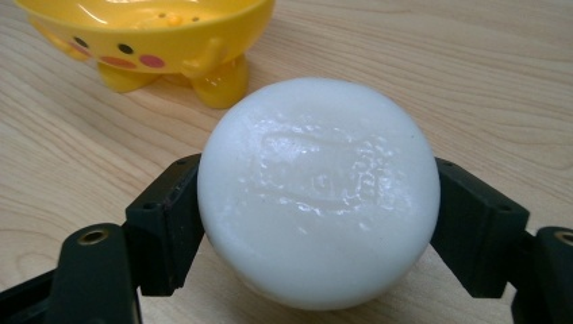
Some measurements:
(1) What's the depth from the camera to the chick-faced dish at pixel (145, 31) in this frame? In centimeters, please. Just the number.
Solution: 10.8
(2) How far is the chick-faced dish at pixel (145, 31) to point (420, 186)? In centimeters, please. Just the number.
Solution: 10.7
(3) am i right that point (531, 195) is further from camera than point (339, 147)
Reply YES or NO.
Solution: YES
